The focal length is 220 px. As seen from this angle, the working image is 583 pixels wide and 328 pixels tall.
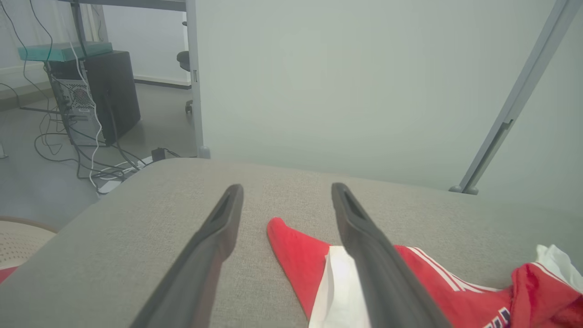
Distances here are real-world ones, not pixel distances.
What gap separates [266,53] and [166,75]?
262.2cm

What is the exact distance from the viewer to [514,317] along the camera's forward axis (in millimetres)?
209

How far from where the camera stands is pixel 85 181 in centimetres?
96.9

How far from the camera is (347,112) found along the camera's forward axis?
72.5 centimetres

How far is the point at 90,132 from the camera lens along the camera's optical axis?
1.17m

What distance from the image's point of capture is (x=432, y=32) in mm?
595

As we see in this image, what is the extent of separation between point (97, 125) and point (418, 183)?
156.7 centimetres

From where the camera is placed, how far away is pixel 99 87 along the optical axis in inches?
44.68

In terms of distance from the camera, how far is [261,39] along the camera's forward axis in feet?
2.11

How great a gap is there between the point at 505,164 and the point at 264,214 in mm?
900

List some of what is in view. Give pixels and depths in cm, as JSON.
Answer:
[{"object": "computer case", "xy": [92, 92], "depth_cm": 108.5}, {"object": "garment", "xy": [300, 257], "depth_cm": 26.8}]

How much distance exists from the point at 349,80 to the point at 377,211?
0.45 m

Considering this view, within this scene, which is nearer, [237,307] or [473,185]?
[237,307]

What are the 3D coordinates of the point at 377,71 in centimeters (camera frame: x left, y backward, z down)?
(-25.4, -65.8, -30.1)

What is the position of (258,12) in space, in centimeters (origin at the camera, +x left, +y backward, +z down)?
(9.3, -61.0, -44.4)

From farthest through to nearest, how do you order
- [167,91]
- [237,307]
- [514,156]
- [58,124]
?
[167,91] → [58,124] → [514,156] → [237,307]

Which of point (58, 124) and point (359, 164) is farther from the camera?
point (58, 124)

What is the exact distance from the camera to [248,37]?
643mm
